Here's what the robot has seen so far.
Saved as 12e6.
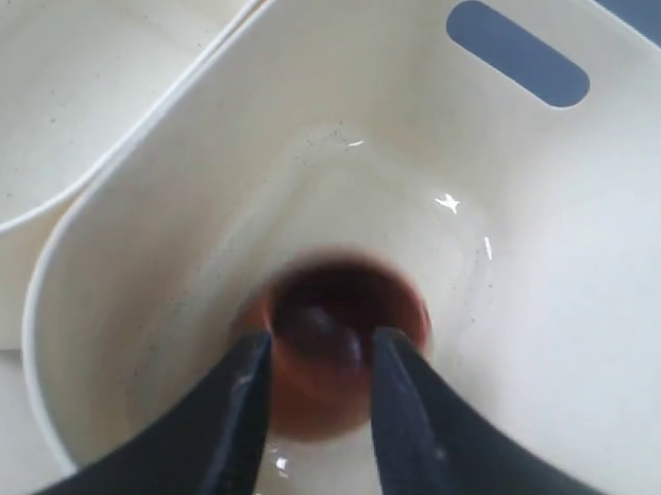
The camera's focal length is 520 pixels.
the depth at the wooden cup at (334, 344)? About 27.6 cm.
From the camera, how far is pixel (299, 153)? About 31.2 cm.
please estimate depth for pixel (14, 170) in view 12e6 About 26.2 cm.
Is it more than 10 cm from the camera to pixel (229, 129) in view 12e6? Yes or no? Yes.
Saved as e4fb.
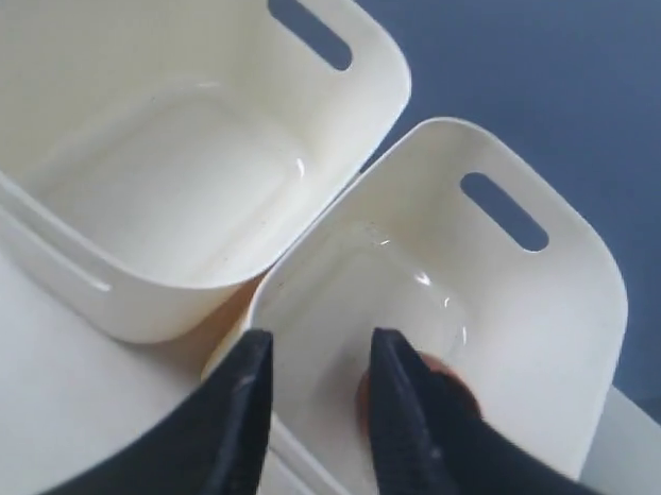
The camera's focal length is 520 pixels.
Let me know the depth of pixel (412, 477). About 8.0 cm.
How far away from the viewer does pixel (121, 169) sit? About 37.9 cm.
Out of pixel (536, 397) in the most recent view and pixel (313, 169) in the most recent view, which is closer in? Pixel (536, 397) in the most recent view.
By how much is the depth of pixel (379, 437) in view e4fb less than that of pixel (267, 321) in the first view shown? 16.2 cm.
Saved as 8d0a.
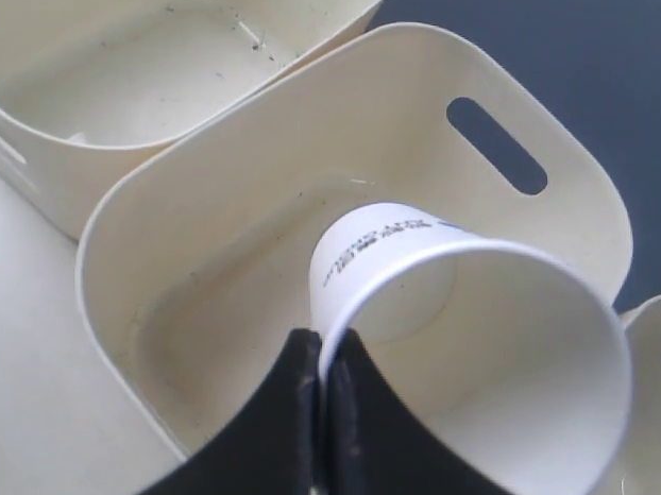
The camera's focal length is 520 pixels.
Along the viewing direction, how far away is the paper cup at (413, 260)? About 10.8 cm.
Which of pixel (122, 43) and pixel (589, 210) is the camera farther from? Pixel (122, 43).
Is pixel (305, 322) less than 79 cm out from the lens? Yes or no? Yes.
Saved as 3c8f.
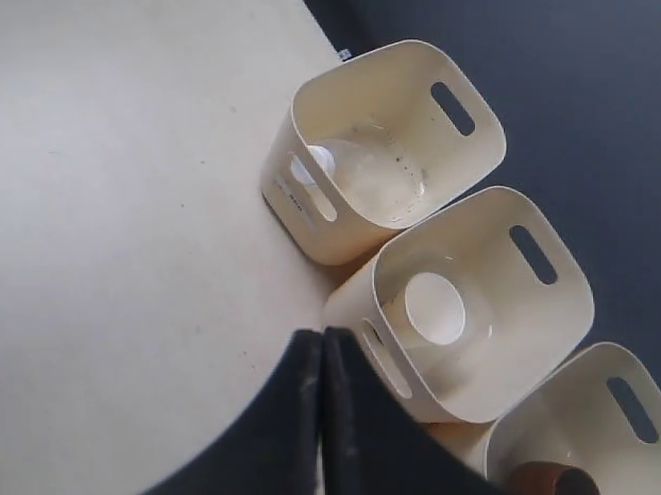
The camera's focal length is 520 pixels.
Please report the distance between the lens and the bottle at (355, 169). About 67.9 cm.
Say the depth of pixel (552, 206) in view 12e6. About 27.6 cm.
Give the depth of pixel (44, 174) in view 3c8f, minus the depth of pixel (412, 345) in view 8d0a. 32.8 cm.
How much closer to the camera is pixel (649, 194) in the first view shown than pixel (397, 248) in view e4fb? 22.2 cm.
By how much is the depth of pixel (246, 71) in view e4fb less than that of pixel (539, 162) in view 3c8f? 47.7 cm.
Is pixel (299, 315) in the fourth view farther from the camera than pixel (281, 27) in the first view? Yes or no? Yes.
